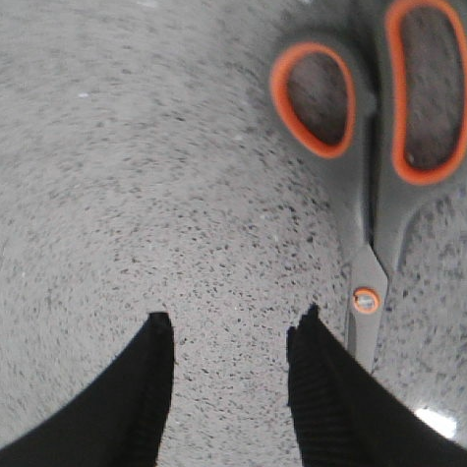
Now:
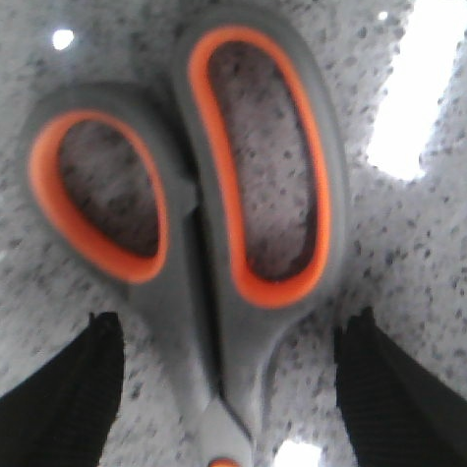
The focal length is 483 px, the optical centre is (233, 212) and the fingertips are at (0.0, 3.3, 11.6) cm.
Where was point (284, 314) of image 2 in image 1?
[426, 191]
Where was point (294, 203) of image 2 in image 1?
[446, 116]
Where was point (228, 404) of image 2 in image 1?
[375, 249]
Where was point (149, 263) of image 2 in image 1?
[335, 149]
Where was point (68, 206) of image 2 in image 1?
[289, 108]
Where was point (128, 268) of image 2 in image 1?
[320, 151]
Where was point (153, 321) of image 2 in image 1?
[331, 190]
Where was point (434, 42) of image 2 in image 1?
out of view
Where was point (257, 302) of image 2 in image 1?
[407, 180]
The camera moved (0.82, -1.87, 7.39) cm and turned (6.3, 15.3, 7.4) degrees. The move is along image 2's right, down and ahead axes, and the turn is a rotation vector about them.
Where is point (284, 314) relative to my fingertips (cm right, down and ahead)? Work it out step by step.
Match in image 1: (426, 191)
Lens distortion: small
Without the rotation = (426, 191) rotated by (-6.3, -15.3, -7.4) degrees = (287, 229)
Disparity in y = 229 − 314 = -85 px
Pixels from centre = 229 − 212 = 17 px
Depth = (focal length × move down − pixels from centre × move ahead) ÷ disparity = (483 × (-1.87) − 17 × 7.39) ÷ (-85) = (-903.21 − 125.63) ÷ (-85) = -1028.84 ÷ (-85) = 12.1 cm
Right of the camera = (x − centre x) × depth ÷ focal length = (284 − 233) × 12.1 ÷ 483 = 1.3 cm
Down from the camera = (y − centre y) × depth ÷ focal length = (314 − 212) × 12.1 ÷ 483 = 2.6 cm
Offset = (right, down, depth) − fingertips = (1.3, 2.6, 12.1) − (0.0, 3.3, 11.6) = (1.3, -0.7, 0.5) cm
If I closed now, would that point be between the fingertips? maybe
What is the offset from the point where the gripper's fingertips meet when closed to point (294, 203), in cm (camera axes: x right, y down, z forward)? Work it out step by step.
Match in image 1: (446, 116)
Lens distortion: small
Without the rotation = (446, 116) rotated by (-6.3, -15.3, -7.4) degrees = (294, 159)
Disparity in y = 159 − 203 = -44 px
Pixels from centre = 159 − 212 = -53 px
Depth = (focal length × move down − pixels from centre × move ahead) ÷ disparity = (483 × (-1.87) − (-53) × 7.39) ÷ (-44) = (-903.21 − (-391.67)) ÷ (-44) = -511.54 ÷ (-44) = 11.6 cm
Right of the camera = (x − centre x) × depth ÷ focal length = (294 − 233) × 11.6 ÷ 483 = 1.5 cm
Down from the camera = (y − centre y) × depth ÷ focal length = (203 − 212) × 11.6 ÷ 483 = -0.2 cm
Offset = (right, down, depth) − fingertips = (1.5, -0.2, 11.6) − (0.0, 3.3, 11.6) = (1.5, -3.5, 0.0) cm
If I closed now, would that point be between the fingertips? no
